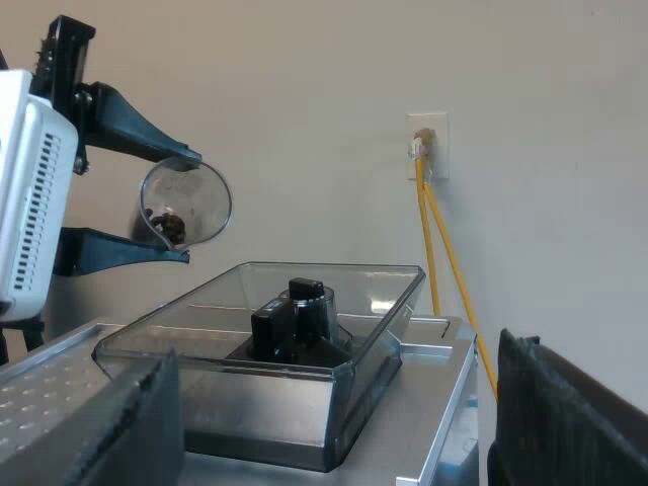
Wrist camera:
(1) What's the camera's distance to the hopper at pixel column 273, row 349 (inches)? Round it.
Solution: 14
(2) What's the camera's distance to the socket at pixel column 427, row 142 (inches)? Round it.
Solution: 44
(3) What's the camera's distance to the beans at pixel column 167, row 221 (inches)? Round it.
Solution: 14
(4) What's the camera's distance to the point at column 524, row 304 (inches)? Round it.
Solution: 45
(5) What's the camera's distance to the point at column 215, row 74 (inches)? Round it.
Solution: 49
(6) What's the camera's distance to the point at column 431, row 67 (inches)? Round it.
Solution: 43
